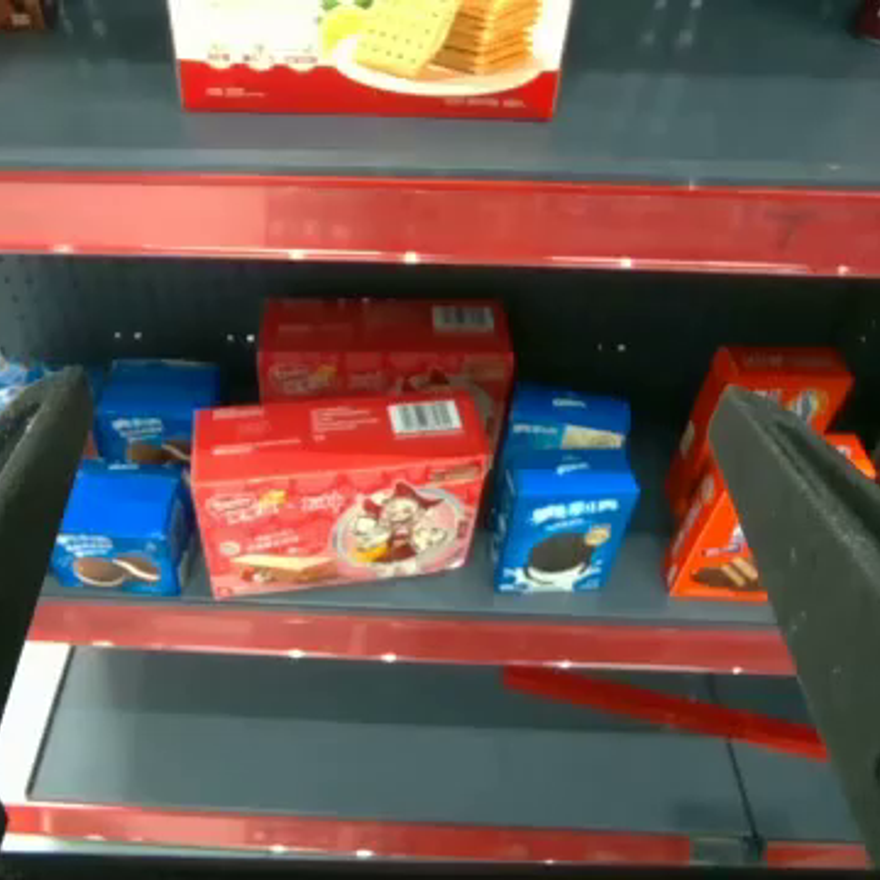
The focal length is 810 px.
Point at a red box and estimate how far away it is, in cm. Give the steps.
Pixel: (333, 480)
Edges: (196, 506), (485, 472)
Span in pixels = √((485 - 196)² + (506 - 472)²) = 291 px
Physical span ≈ 22.4 cm
Depth = focal length · physical span / span in pixels = 810 · 22.4 / 291 = 62.4 cm
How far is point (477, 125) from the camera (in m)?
0.422
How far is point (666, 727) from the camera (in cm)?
102.0
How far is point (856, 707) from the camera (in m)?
0.091
